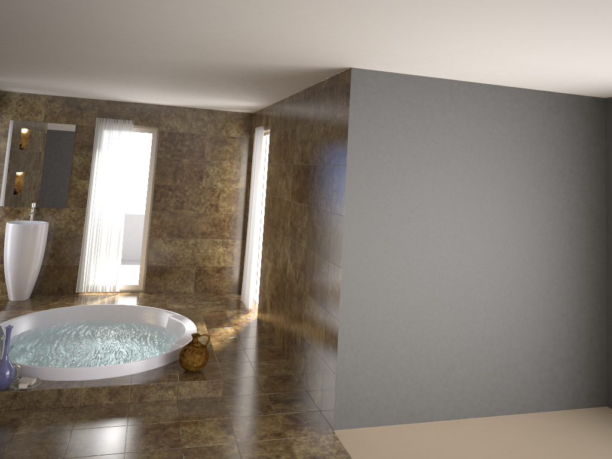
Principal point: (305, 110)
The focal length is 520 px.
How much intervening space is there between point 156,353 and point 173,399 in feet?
2.48

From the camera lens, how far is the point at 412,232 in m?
3.80

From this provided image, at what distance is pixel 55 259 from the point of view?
6.52m

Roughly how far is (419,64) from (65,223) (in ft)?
17.1

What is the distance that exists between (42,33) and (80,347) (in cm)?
283

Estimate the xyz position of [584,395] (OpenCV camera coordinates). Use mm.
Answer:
(2203, 2254, 4090)

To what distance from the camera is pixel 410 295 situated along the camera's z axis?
12.3 feet

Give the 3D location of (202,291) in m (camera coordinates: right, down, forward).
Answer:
(-1.40, 2.46, 7.00)

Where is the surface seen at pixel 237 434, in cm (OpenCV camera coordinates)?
(-45, 211, 336)

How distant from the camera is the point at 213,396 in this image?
3880 mm

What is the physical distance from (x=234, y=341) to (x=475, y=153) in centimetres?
304

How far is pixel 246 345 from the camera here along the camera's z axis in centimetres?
506

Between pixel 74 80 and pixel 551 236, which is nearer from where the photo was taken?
pixel 551 236

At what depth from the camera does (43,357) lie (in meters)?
4.23

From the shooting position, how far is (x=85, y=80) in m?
5.25

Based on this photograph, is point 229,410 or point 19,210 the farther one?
point 19,210

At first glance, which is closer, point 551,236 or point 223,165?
point 551,236

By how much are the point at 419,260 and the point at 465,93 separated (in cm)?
133

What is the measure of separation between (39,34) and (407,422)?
11.9 ft

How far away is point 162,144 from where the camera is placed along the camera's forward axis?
7.03 metres

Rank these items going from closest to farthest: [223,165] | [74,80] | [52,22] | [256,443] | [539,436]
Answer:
[52,22], [256,443], [539,436], [74,80], [223,165]

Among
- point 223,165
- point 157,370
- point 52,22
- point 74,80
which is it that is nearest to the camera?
point 52,22

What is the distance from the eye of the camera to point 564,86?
4.04m
